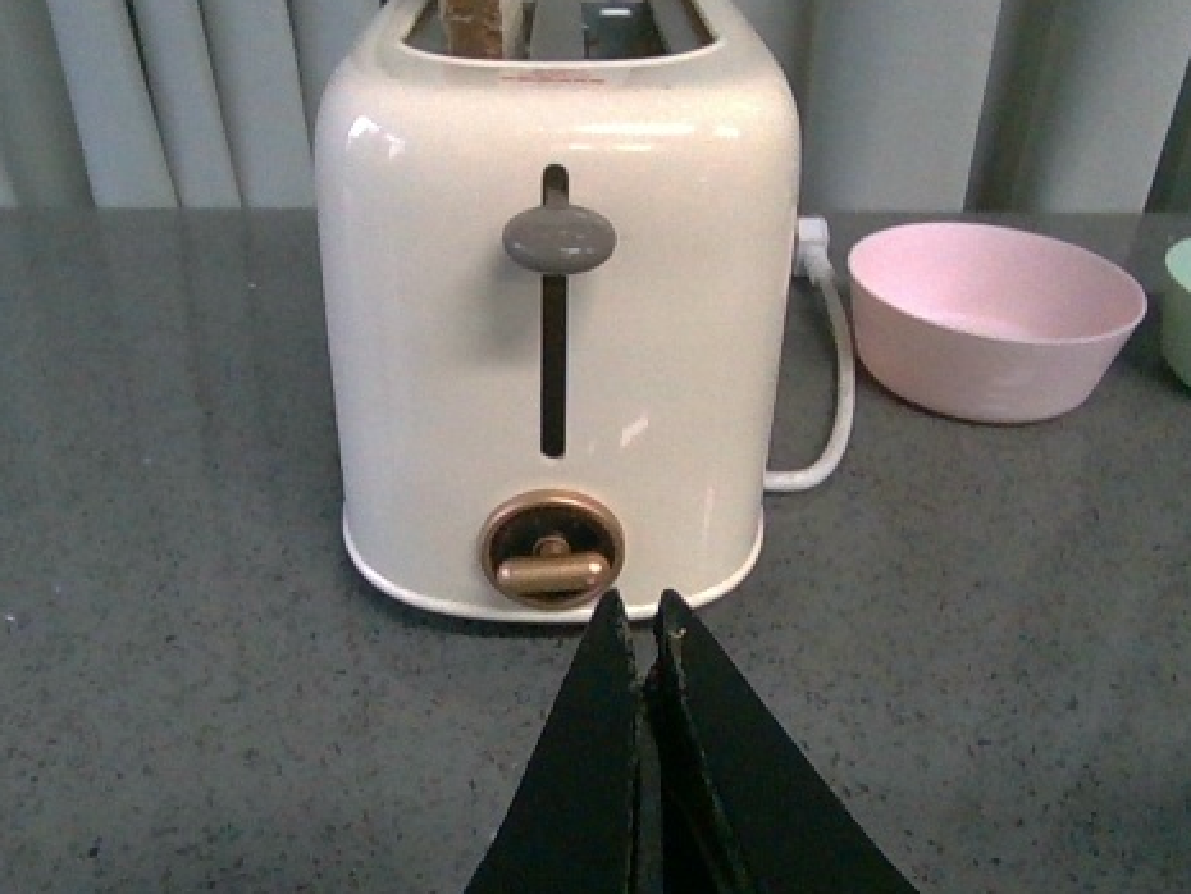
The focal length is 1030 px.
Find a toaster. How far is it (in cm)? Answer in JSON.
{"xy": [559, 224], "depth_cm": 21.9}
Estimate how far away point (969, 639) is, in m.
0.31
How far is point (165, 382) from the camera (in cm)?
43.9
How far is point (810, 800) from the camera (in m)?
0.07
